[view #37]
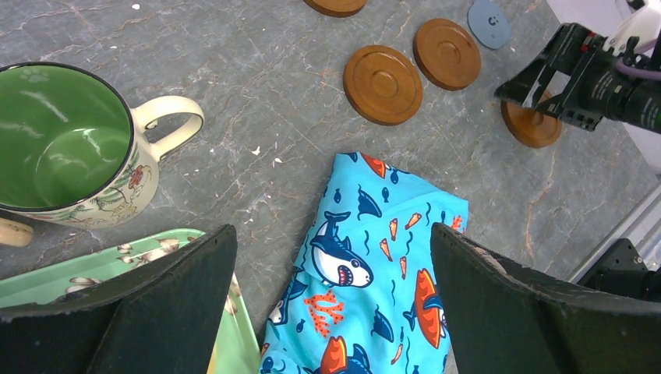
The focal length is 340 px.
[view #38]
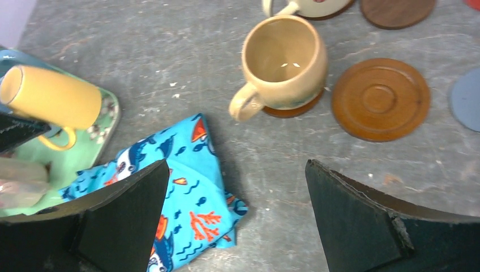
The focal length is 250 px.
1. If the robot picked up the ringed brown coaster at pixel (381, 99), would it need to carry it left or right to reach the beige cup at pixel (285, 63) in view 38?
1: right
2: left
2: left
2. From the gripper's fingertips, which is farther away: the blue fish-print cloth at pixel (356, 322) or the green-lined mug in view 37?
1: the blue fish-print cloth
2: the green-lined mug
2: the green-lined mug
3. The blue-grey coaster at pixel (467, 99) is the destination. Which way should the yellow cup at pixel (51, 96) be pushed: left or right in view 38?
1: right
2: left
1: right
